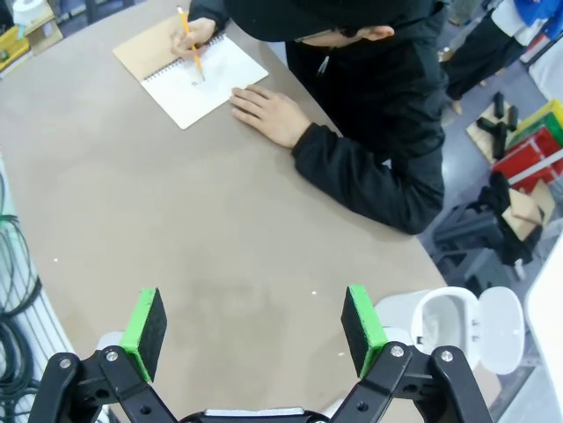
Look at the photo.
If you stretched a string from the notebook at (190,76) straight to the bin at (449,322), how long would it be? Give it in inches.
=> 25.0 in
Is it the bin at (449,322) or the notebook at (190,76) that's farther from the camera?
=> the notebook
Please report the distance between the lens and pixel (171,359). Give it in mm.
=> 424 mm
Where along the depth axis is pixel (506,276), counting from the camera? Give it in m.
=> 1.147 m
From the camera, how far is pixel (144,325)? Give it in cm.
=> 10.5 cm
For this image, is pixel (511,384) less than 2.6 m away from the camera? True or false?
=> true
